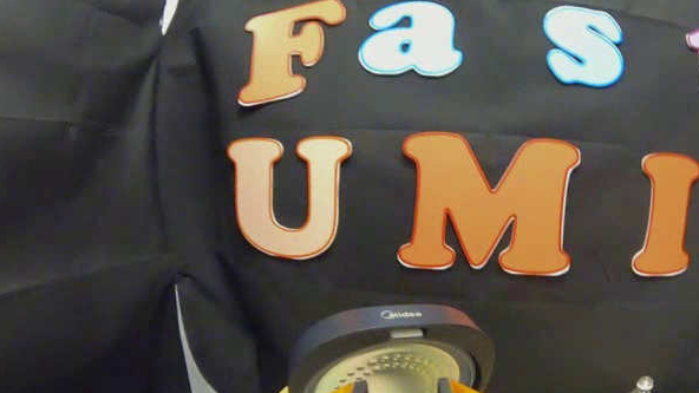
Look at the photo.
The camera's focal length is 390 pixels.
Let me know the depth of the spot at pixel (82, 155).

roughly 29.6 inches

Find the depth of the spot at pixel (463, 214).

roughly 28.8 inches

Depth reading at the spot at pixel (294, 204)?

roughly 33.9 inches

